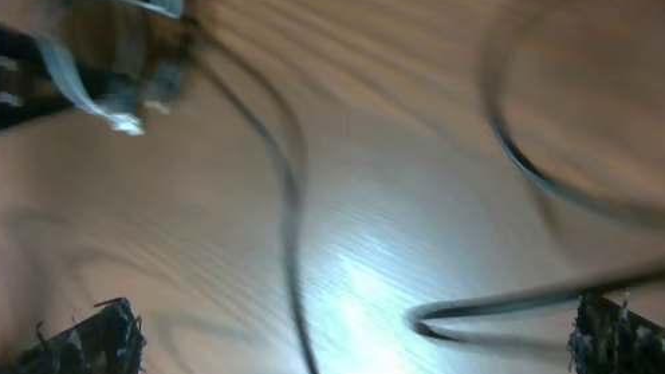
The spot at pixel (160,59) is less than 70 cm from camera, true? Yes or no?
yes
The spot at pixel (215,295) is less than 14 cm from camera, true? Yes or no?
no
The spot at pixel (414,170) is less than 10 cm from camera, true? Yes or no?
no
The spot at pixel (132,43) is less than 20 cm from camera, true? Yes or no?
no
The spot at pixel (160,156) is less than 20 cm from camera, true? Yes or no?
no
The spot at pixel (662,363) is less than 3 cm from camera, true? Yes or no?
no
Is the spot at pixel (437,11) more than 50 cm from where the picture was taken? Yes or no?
no
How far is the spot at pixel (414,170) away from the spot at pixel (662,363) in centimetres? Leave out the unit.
19.9
